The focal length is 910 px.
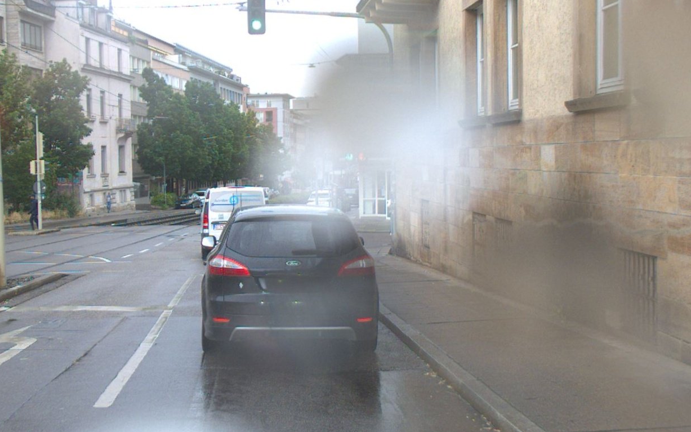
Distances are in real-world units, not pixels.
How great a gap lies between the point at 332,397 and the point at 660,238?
10.6 feet

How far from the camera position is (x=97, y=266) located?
2168cm

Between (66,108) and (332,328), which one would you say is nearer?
(332,328)

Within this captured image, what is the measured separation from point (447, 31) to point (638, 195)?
28.1 ft

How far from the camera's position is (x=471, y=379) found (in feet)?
24.8

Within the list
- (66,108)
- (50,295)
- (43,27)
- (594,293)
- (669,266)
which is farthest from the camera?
(43,27)

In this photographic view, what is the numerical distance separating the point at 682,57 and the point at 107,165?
2751 inches

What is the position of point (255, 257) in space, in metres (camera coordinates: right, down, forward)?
(-0.83, 0.36, 8.39)

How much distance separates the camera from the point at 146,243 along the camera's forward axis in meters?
32.8

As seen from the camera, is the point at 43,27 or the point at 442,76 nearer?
the point at 442,76

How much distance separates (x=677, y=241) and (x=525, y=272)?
14.4 ft

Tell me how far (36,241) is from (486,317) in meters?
26.6

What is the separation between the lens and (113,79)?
75.6m

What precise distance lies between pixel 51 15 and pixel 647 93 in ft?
214

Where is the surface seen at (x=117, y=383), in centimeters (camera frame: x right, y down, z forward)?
(-194, 137, 768)

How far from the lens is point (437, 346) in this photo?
30.3ft

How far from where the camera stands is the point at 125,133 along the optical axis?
76466 millimetres

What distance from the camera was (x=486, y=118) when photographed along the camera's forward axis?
14.0 metres

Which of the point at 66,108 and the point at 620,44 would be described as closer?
the point at 620,44

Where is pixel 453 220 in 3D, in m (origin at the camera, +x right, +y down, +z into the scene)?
(1.96, 0.07, 16.71)

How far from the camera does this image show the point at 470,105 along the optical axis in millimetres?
15327

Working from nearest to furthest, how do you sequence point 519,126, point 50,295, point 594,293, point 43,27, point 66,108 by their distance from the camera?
point 594,293
point 519,126
point 50,295
point 66,108
point 43,27

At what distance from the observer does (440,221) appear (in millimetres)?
17769
